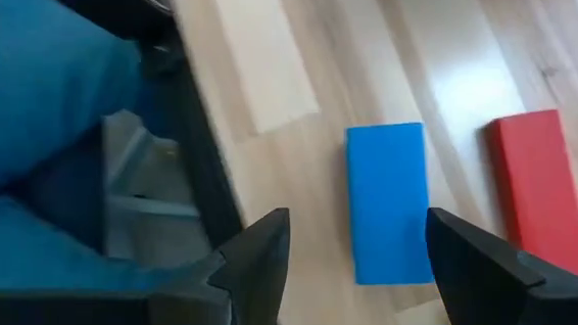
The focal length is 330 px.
Operator: Pretend the robot grabs the red block near (x=537, y=193) and brings it to the blue block near (x=385, y=148). Does the gripper carry it left or right in the frame?
Robot: Left
Operator: Gripper should avoid the blue block near (x=385, y=148). Up or down in the image?
Robot: Down
